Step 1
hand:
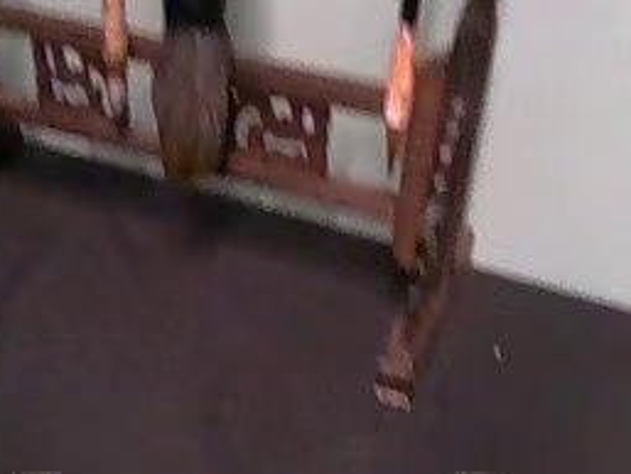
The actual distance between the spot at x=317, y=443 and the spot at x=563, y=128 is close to 161mm.
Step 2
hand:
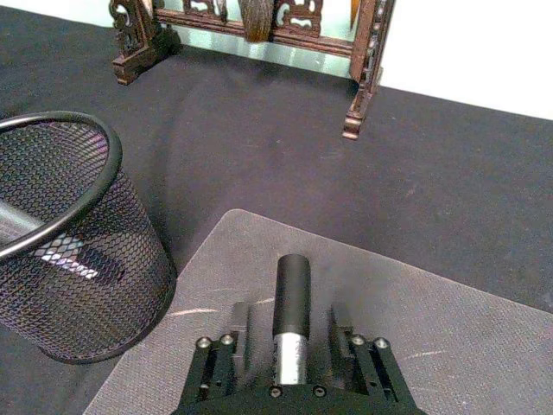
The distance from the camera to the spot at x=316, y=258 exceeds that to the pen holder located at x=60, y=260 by 92mm.
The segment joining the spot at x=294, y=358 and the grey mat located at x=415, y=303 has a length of 89mm.
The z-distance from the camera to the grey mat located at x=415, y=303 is 195mm.
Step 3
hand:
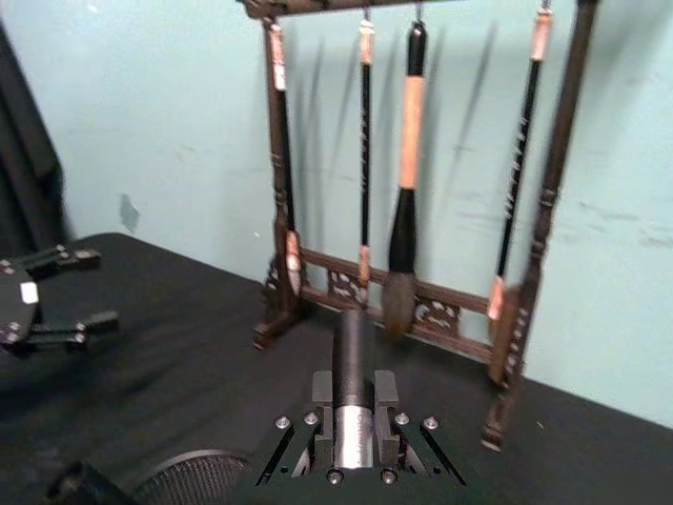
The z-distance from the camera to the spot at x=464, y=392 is 390mm.
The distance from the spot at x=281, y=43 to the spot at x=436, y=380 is 340mm.
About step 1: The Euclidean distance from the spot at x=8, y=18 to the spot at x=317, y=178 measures 154mm.
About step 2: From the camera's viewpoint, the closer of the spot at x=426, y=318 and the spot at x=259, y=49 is the spot at x=426, y=318.
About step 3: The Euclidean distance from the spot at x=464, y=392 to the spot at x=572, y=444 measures 94mm.
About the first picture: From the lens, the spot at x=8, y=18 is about 410mm away.
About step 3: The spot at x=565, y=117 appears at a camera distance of 259mm.
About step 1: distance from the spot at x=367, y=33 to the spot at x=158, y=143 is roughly 102mm
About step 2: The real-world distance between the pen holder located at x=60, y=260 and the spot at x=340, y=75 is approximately 329mm.
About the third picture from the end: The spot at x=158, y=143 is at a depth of 414mm.
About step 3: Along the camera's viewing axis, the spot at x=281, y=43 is 344mm out.
